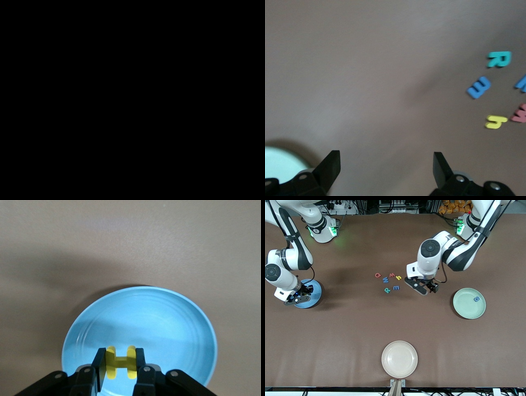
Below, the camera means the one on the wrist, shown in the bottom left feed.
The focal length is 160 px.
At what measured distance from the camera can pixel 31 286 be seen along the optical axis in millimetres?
187

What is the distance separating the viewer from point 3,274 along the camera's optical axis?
7.14 inches

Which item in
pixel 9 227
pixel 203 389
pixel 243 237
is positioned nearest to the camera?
pixel 203 389

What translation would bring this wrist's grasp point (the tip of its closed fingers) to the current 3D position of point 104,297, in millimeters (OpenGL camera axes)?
(-19, 62, -9)

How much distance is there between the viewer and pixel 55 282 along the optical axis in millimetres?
189

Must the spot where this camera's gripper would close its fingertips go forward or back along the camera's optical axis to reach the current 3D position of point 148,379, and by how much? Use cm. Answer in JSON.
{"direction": "back", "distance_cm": 6.0}

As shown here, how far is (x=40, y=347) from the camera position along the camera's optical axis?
207mm

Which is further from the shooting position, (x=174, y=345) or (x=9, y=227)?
(x=174, y=345)

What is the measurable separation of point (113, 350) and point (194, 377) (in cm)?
14.3

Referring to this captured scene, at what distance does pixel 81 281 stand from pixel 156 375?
5.27 inches

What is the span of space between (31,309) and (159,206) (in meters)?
0.196

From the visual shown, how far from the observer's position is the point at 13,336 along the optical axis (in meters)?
0.200

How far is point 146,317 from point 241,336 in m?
0.147

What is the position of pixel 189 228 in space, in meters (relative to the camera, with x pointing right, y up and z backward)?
(0.069, 0.084, -0.187)

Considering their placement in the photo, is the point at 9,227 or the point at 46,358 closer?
the point at 9,227

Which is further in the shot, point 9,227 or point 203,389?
point 9,227

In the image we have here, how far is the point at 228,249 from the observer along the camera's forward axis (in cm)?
19.7

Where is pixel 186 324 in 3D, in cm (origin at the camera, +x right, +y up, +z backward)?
(7.4, -3.4, -21.0)

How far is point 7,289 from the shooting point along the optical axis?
186 millimetres

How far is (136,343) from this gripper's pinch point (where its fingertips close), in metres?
0.053

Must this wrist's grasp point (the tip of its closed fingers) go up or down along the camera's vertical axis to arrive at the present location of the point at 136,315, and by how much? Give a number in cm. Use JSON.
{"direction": "up", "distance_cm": 3.8}

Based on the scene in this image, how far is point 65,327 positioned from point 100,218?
0.139 meters

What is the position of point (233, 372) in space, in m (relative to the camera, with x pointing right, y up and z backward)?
(0.159, -0.114, -0.243)

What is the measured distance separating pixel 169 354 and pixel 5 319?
0.713ft

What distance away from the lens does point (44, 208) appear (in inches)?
6.68

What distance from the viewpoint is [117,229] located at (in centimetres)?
18.1

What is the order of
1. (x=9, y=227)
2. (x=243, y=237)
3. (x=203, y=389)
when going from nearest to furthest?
(x=203, y=389) < (x=9, y=227) < (x=243, y=237)
